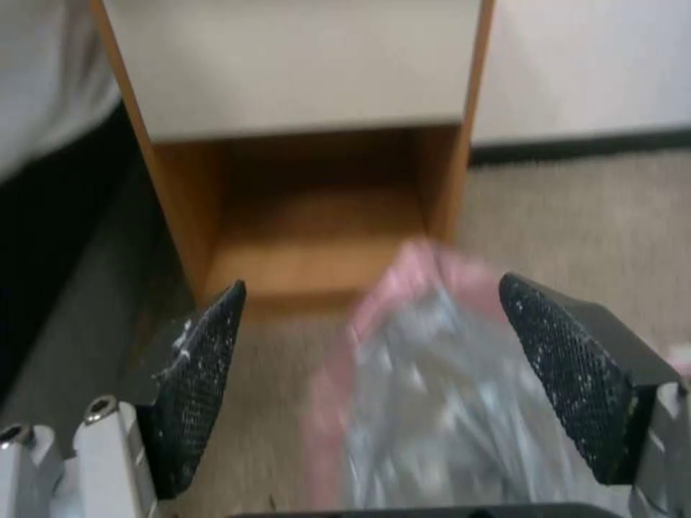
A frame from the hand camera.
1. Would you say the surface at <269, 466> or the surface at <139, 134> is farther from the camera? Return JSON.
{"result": "surface at <269, 466>"}
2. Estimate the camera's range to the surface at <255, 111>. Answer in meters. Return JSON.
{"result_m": 0.400}
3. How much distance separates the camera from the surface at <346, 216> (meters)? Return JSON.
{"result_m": 0.647}
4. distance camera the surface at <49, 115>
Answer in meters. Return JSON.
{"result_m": 0.342}
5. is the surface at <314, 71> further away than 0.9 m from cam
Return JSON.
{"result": false}
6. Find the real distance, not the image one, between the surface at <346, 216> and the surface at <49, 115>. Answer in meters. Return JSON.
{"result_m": 0.426}
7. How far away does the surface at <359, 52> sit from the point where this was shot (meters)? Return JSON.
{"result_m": 0.370}
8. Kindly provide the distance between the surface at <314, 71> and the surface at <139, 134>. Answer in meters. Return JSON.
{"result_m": 0.213}
